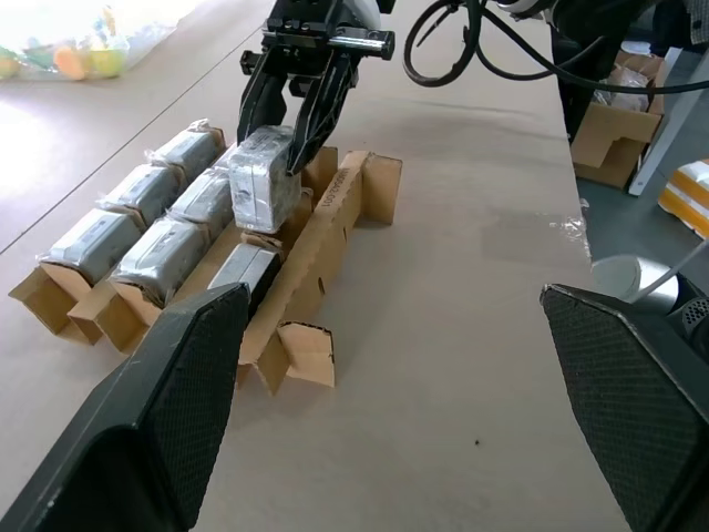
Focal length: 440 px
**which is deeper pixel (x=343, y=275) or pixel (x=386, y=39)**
Pixel (x=343, y=275).

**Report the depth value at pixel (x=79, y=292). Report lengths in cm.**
About 22.9 cm.

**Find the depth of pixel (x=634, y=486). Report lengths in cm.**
About 7.0 cm.

